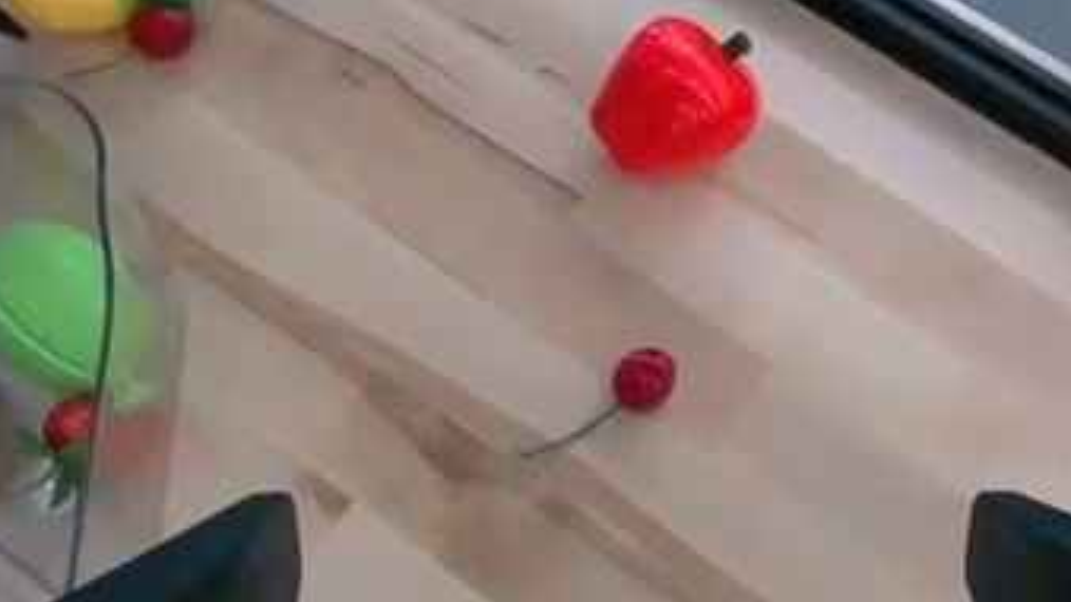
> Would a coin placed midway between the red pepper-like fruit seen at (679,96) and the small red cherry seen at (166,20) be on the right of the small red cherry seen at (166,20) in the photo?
Yes.
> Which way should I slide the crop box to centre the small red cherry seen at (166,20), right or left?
Left.
